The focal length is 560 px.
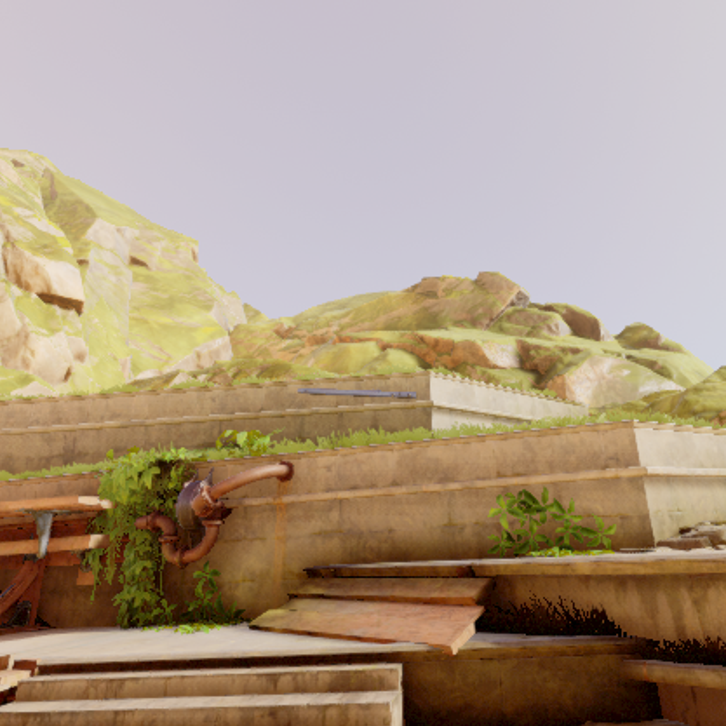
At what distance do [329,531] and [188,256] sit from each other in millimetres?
20355

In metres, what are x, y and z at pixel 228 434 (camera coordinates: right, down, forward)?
(-1.97, 1.07, 8.86)

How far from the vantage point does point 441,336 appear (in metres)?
17.7

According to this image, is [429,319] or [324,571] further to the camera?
[429,319]

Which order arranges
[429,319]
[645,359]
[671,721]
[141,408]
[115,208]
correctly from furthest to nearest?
[115,208] > [429,319] > [645,359] > [141,408] > [671,721]

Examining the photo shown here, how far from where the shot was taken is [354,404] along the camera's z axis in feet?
31.1

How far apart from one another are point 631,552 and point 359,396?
5089 mm

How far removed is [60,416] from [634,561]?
9587 millimetres

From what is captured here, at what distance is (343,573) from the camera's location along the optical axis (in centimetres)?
640

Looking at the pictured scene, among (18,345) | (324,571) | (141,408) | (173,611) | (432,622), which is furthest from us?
(18,345)

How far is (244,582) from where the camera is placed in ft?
23.5

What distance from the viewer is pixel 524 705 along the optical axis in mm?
3950

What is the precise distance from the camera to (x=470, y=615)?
4455mm

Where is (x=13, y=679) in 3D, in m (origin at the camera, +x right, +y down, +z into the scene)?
(-2.62, 2.41, 4.75)

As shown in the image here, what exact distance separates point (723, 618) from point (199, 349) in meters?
19.3

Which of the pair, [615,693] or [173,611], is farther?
[173,611]

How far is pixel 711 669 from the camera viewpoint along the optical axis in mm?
3419

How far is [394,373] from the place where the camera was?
31.1ft

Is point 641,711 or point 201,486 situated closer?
point 641,711

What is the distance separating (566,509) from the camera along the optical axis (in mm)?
6071

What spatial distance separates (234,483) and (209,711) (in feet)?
9.83

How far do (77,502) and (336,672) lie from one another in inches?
169

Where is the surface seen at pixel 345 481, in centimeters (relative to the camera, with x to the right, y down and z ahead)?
(-17, 146, 707)
